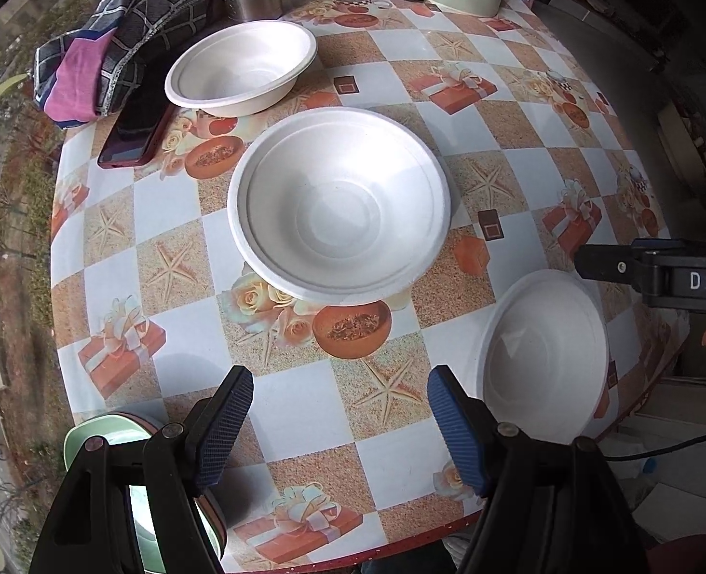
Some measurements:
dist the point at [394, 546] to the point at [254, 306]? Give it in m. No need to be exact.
I'd say 0.23 m.
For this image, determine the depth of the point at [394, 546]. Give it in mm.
Around 174 mm.
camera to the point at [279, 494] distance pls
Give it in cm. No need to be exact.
I'd estimate 18 cm.
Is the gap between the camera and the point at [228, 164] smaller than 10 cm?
No
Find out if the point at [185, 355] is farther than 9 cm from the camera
Yes
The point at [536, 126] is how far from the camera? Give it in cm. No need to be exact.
The depth is 24 cm.
